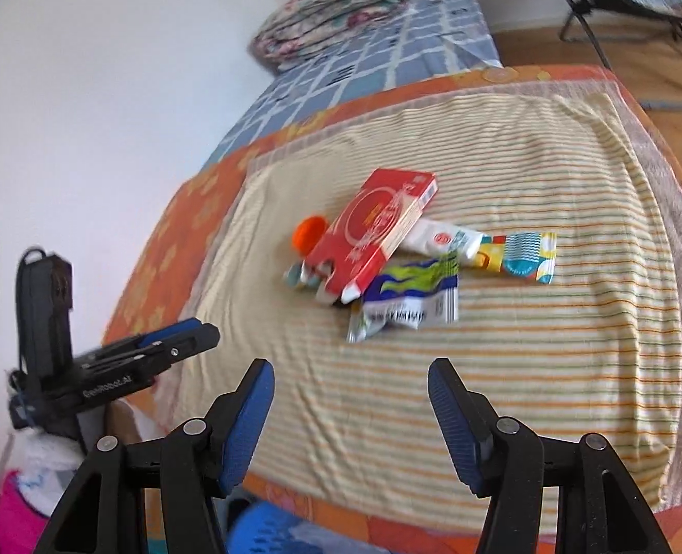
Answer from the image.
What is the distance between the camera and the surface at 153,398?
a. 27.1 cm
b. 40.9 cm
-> b.
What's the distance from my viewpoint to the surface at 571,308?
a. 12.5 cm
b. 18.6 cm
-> b.
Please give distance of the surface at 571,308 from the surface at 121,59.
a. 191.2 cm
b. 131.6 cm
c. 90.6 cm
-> b.
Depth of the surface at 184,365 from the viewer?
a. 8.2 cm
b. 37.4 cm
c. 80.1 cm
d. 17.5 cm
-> b.
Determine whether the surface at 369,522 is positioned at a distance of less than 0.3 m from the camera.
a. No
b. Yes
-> b.
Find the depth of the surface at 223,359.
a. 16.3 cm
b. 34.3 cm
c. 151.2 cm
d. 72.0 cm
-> b.
